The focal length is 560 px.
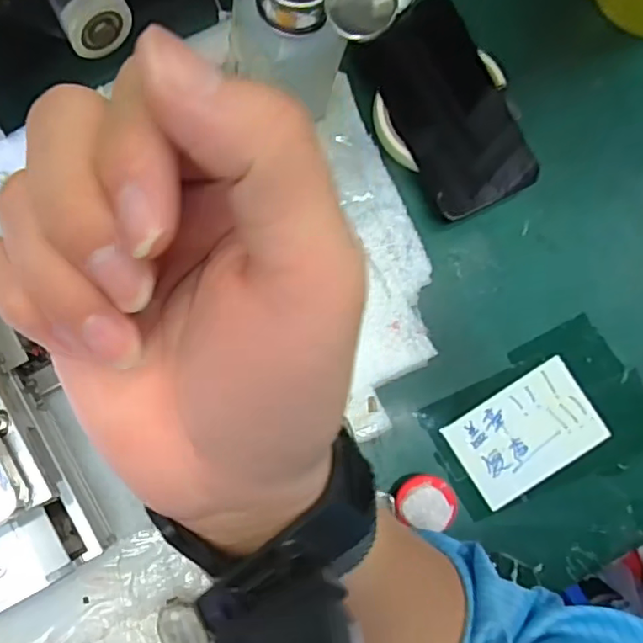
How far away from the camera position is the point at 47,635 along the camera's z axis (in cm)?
30.4

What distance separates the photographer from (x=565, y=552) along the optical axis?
0.402m

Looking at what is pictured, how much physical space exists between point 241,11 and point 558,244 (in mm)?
262

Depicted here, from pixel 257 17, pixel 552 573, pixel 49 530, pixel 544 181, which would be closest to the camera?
pixel 49 530

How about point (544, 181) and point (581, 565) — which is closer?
point (581, 565)

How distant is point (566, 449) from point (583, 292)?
0.364ft

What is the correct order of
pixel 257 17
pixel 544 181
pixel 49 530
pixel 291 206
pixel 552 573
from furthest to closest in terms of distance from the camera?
pixel 544 181
pixel 552 573
pixel 257 17
pixel 49 530
pixel 291 206

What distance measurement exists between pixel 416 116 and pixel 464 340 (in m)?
0.698

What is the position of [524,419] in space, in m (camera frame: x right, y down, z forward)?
(0.134, 0.073, 0.413)

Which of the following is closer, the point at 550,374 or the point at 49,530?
the point at 49,530

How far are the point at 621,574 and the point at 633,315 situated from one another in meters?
0.629

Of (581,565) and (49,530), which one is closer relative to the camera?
(49,530)

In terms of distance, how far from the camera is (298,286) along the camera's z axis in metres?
0.117

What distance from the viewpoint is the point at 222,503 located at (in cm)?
14.7

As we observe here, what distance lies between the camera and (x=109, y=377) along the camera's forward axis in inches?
5.76

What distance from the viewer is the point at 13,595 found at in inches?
9.51

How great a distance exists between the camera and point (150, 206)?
0.112m

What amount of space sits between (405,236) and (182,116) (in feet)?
0.996

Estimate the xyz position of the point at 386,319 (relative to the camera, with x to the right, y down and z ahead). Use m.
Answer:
(0.038, 0.004, 0.392)

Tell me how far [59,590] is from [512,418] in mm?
326

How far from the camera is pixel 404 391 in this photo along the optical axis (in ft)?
1.317

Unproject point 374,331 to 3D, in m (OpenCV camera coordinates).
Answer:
(0.031, 0.011, 0.388)

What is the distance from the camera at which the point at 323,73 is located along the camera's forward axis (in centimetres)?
36.3
